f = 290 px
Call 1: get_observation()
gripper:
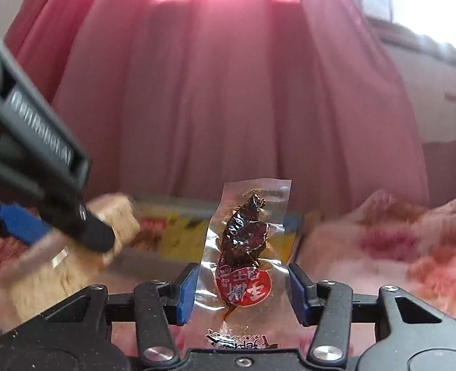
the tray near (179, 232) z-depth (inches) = 17.2
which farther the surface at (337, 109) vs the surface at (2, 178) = surface at (337, 109)
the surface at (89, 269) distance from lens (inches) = 5.5
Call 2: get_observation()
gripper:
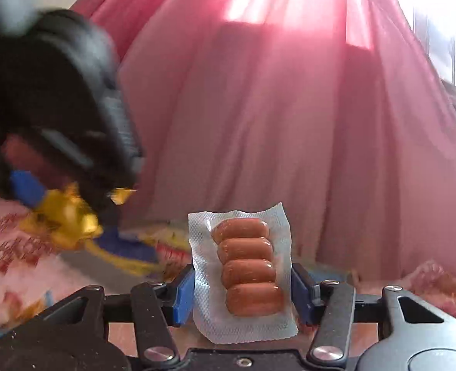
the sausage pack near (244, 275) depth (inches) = 5.2
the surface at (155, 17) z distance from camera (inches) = 20.9
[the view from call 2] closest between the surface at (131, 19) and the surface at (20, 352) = surface at (20, 352)
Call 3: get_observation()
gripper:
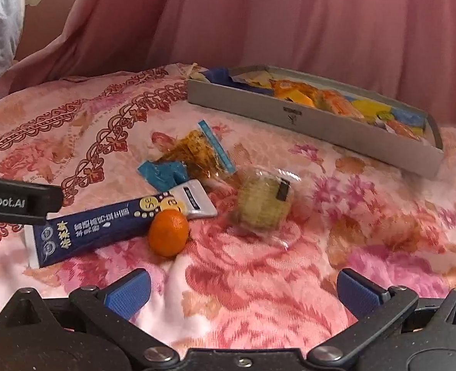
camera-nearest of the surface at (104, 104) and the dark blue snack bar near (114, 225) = dark blue snack bar near (114, 225)
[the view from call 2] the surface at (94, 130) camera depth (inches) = 3.9
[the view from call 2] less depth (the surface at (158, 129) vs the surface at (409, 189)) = surface at (409, 189)
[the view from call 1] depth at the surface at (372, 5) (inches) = 23.8
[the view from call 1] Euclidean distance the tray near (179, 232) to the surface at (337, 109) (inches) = 13.1
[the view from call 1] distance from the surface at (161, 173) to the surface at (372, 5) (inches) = 28.5
